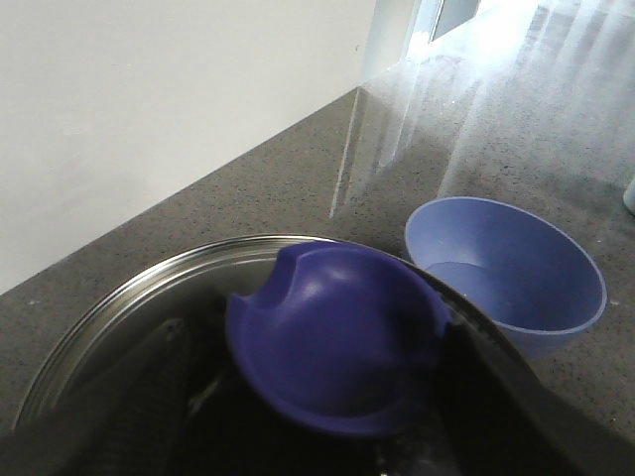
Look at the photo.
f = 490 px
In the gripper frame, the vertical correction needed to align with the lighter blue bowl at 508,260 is 11.6 centimeters down.
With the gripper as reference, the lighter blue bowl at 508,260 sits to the right.
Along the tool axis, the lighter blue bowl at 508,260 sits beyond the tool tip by 29.6 centimeters.
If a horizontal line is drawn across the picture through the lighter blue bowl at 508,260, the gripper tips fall below it.
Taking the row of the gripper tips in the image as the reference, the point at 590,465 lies below it.
